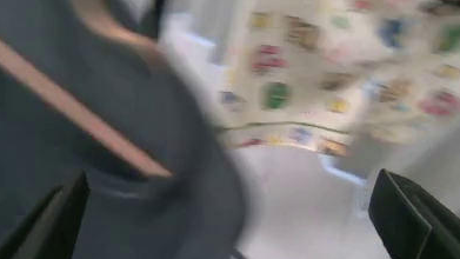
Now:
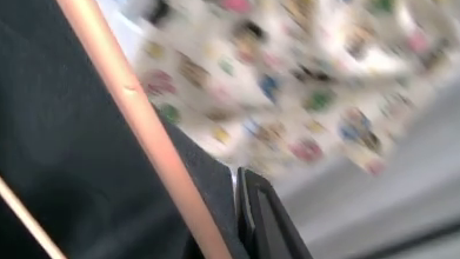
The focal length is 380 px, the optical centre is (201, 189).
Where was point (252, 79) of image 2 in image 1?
[370, 29]
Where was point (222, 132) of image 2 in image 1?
[340, 101]
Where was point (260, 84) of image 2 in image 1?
[380, 32]
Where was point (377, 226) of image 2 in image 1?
out of view
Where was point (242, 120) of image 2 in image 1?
[362, 82]
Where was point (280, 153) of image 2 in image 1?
[408, 113]
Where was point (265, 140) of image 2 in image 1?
[389, 101]
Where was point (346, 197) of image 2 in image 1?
out of view
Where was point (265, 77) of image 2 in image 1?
[386, 22]
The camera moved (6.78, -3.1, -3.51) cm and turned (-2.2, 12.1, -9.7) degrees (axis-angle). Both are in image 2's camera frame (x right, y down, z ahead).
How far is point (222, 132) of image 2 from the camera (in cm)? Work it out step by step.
Same point in image 1: (340, 101)
Lens distortion: small
With the camera's turn undone = (340, 101) rotated by (2.2, -12.1, 9.7) degrees = (269, 108)
Disparity in x = 269 - 222 = 47 px
Pixels from centre = 269 - 201 = 68 px
Depth = (focal length · move right - pixels from centre · move ahead) / disparity = (380 · 6.78 - 68 · (-3.51)) / 47 = (2576.4 - (-238.68)) / 47 = 2815.08 / 47 = 59.9 cm
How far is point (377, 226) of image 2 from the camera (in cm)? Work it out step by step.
Same point in image 1: out of view, so can't triangulate
Estimated depth ≈ 112.5 cm
